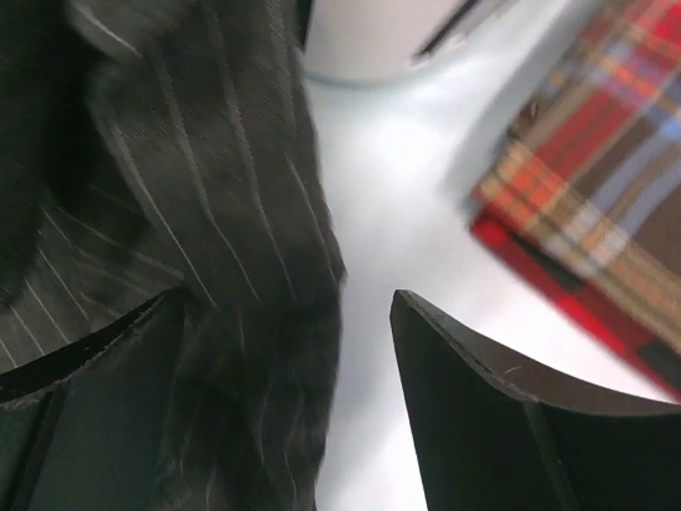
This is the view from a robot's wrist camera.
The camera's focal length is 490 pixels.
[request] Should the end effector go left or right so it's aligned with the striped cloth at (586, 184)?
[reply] Right!
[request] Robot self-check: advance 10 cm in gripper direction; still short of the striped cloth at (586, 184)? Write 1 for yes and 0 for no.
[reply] 0
